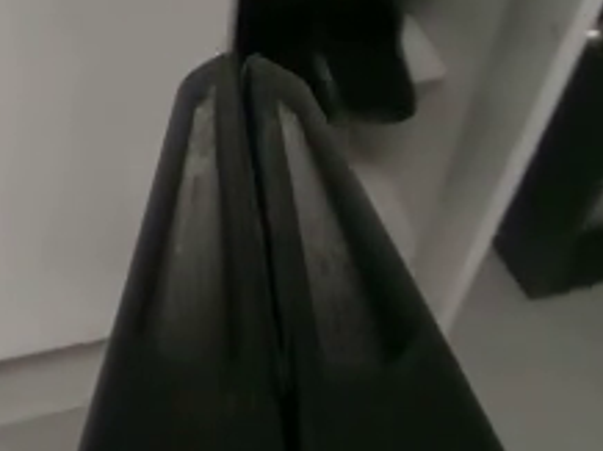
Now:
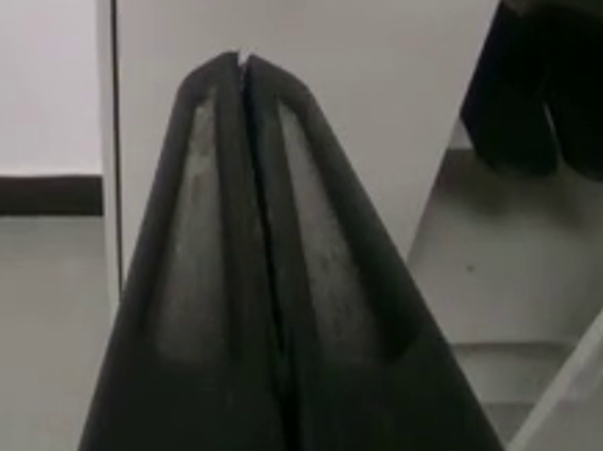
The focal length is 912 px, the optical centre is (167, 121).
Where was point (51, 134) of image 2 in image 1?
out of view
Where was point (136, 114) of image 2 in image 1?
out of view
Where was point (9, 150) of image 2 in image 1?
out of view
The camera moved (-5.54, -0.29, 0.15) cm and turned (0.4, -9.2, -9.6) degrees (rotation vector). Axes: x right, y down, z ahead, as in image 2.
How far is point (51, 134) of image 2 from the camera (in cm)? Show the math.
In image 1: out of view, so can't triangulate
Depth ≈ 103.2 cm
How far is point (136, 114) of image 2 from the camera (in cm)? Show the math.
In image 1: out of view, so can't triangulate
Depth ≈ 61.6 cm
